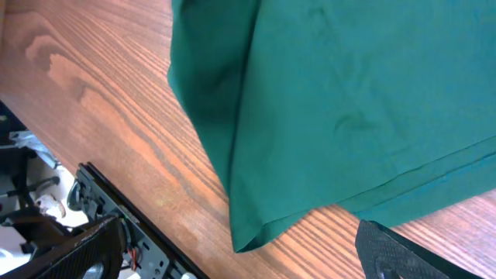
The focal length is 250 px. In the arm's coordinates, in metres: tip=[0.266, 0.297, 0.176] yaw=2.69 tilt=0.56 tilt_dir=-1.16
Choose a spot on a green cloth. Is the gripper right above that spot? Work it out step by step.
Green cloth: at (335, 91)
Spot straight below the gripper: (321, 162)
Offset right in the picture ≈ 0.013 m
Offset up in the picture ≈ 0.070 m
Picture right, in the arm's axes = (cos(yaw), sin(yaw)) = (cos(2.69), sin(2.69)) = (-0.900, 0.436)
Picture up, in the arm's axes = (-sin(yaw), cos(yaw)) = (-0.436, -0.900)
Move = offset right × picture right + offset up × picture up = 0.013 × (-0.900, 0.436) + 0.070 × (-0.436, -0.900) = (-0.042, -0.057) m
New position = tip + move = (0.266, 0.297) + (-0.042, -0.057) = (0.224, 0.240) m
Distance to move = √((-0.042)² + (-0.057)²) = 0.071 m
Lined up (within 0.02 m)? 0.071 ≥ 0.02, so no
